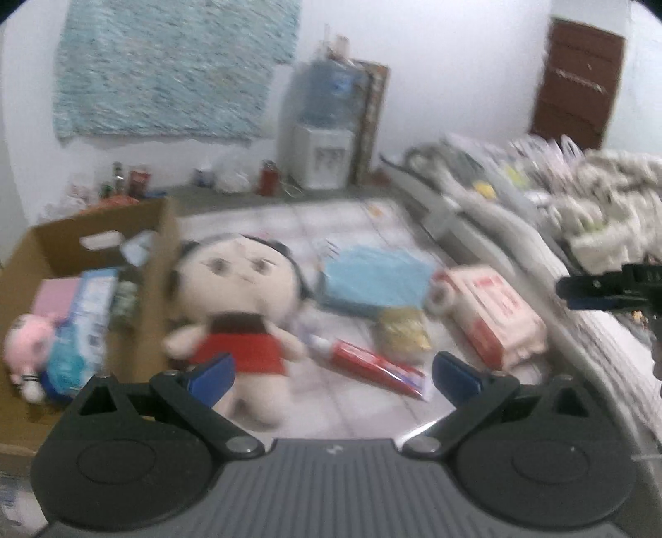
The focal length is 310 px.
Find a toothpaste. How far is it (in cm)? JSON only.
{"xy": [405, 380], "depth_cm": 34.1}
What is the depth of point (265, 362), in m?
0.279
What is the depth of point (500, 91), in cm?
199.2
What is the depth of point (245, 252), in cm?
33.1
